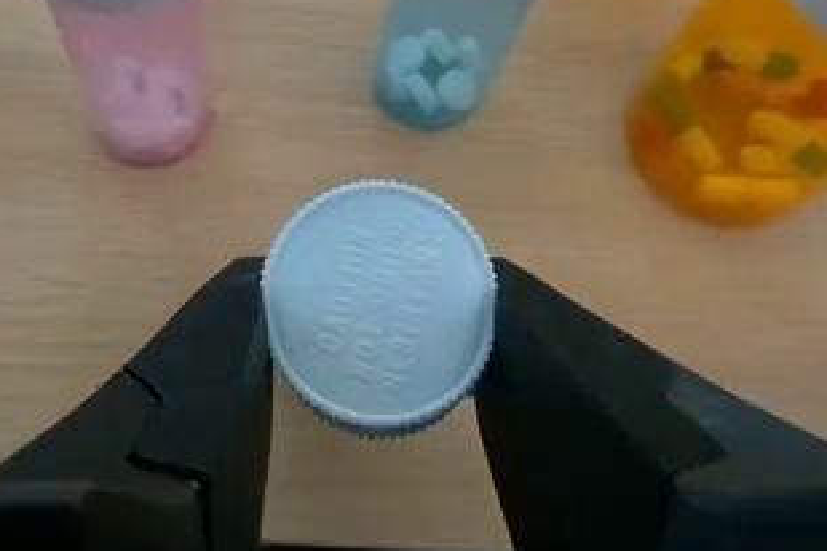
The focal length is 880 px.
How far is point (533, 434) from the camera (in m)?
0.082
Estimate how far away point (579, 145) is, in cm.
17.5
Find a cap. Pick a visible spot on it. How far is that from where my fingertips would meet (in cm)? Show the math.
Where the fingertips would meet: at (394, 311), depth ≈ 10.9 cm
Cap: at (381, 284), depth ≈ 9.7 cm
Forward = object depth - fingertip depth = 9.7 - 10.9 = -1.2 cm
Right of the fingertips ≈ -0.3 cm
Down from the fingertips ≈ -0.5 cm
Straight-line distance = √(forward² + right² + down²) = √((-1.2)² + (-0.3)² + (-0.5)²) = 1.3 cm
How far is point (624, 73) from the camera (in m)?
0.183
